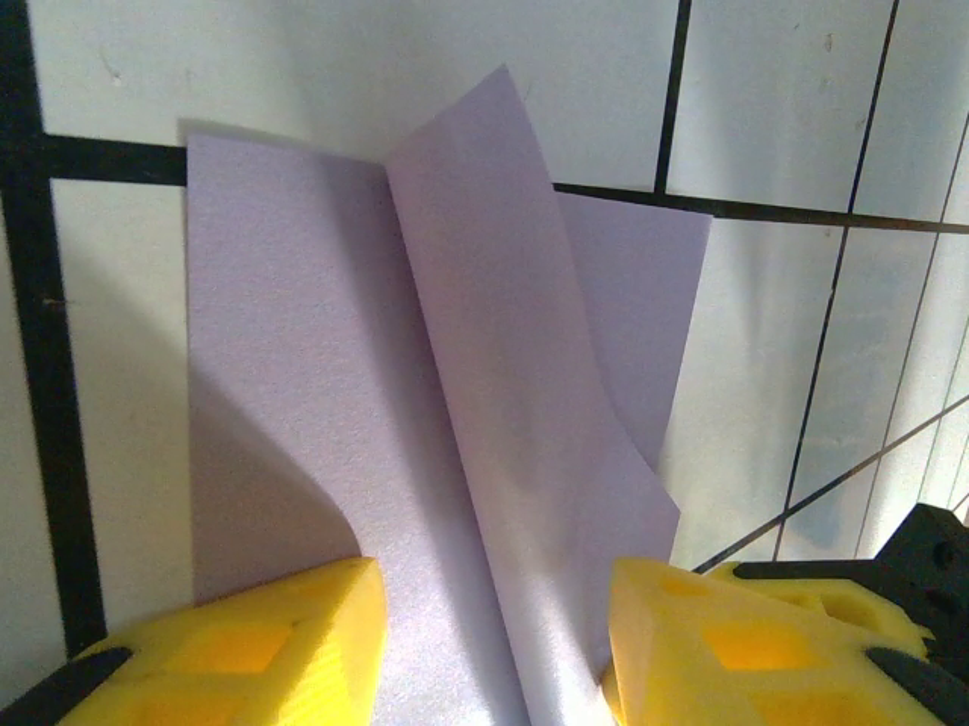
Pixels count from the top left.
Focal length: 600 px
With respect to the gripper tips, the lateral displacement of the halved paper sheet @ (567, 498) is 15 mm right.
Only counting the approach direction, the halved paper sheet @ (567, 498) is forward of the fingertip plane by 25 mm.
